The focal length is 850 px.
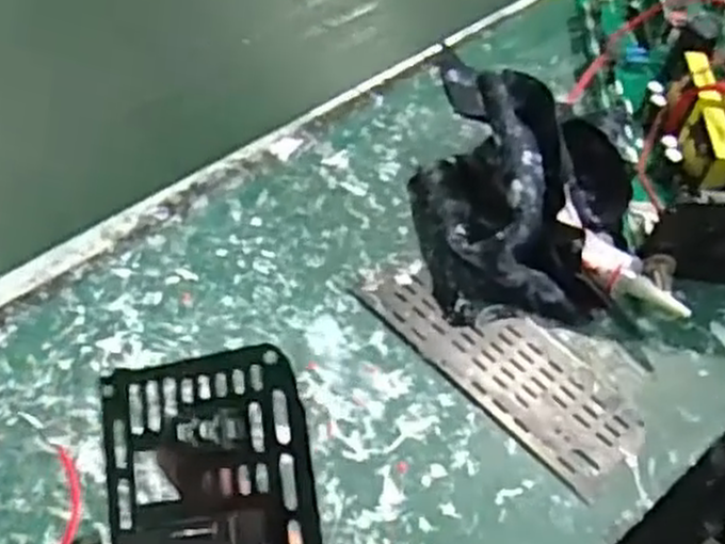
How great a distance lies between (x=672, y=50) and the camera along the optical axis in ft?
1.850

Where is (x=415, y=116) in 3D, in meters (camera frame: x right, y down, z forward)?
(0.032, -0.095, 0.524)

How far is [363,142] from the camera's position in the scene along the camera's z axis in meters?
0.506

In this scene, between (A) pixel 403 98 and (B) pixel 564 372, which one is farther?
(A) pixel 403 98

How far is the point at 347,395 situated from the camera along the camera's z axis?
41.1cm

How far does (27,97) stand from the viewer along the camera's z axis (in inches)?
39.58

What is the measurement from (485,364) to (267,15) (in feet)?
2.532

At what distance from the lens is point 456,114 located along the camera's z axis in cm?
52.7

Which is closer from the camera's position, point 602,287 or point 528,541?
point 528,541

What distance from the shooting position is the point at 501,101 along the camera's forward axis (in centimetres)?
44.6

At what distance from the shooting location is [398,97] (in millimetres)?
532

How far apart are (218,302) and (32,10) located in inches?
27.08

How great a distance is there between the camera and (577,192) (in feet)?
1.577

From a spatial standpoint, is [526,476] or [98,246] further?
[98,246]

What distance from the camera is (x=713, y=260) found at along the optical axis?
462 mm

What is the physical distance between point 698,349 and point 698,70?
17.2cm

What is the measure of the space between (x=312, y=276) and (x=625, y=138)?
0.641 ft

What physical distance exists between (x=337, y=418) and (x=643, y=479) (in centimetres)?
14.6

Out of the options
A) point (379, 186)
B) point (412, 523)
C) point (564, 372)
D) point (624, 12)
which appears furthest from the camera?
point (624, 12)

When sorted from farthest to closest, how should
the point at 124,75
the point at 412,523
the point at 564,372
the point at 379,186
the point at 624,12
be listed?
the point at 124,75
the point at 624,12
the point at 379,186
the point at 564,372
the point at 412,523

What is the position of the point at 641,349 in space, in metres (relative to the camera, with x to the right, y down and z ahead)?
(0.145, 0.040, 0.444)

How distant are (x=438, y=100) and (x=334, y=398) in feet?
0.712

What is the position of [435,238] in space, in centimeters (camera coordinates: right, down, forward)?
(4.0, -1.8, 47.0)
